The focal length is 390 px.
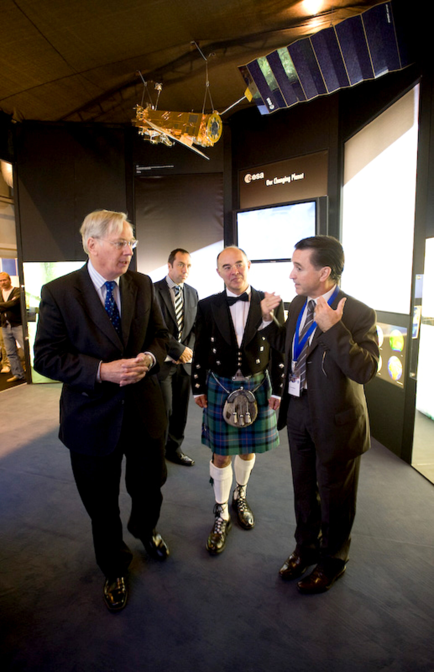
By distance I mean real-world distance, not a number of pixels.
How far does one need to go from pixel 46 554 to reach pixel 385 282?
3.45 metres

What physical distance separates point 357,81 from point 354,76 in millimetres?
52

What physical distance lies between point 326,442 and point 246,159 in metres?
4.86

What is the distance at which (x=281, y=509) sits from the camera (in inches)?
107

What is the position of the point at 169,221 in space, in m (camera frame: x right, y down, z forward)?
(-0.77, -1.85, 6.25)

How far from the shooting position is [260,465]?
11.2ft

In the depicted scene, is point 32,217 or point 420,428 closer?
point 420,428

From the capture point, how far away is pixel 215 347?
232 centimetres

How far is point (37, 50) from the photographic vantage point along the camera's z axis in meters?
4.12

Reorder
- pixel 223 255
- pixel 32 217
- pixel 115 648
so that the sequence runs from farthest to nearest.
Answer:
pixel 32 217
pixel 223 255
pixel 115 648

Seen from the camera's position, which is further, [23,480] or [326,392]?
[23,480]

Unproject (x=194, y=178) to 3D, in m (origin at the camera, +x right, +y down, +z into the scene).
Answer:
(-0.36, -2.46, 6.07)

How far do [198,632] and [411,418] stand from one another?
2.44 meters

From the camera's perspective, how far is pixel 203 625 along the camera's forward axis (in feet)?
5.79

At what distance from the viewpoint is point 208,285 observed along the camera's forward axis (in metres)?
6.30

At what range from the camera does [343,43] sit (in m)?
3.30

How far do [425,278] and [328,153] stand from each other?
7.68 feet

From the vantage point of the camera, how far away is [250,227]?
5.18 meters

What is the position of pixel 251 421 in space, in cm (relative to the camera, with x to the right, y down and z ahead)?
(20, 50, 228)

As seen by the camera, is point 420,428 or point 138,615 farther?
point 420,428

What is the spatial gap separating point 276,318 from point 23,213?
5600 mm

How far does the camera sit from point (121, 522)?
1.96 m

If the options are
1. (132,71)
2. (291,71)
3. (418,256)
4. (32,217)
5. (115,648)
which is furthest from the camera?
(32,217)
